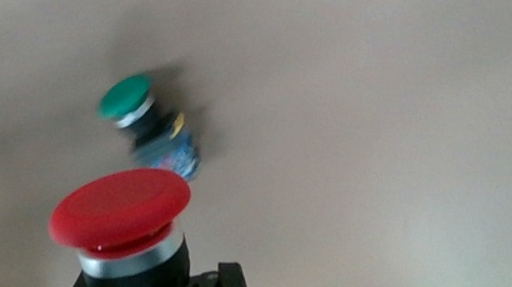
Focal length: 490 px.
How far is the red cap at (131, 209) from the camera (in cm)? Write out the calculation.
True size ≈ 3.8 cm
Edges: (53, 239), (189, 188)
Apparent size = sqrt((189 - 53)^2 + (239 - 188)^2) = 145 px
Depth = focal length * true size / apparent size = 490 * 3.8 / 145 = 12.8 cm
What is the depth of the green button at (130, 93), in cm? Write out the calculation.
True size ≈ 3.9 cm
Edges: (99, 111), (150, 83)
Apparent size = sqrt((150 - 99)^2 + (111 - 83)^2) = 58 px
Depth = focal length * true size / apparent size = 490 * 3.9 / 58 = 32.9 cm
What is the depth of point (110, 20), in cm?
32.4
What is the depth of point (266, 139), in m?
0.36
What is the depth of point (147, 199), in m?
0.13
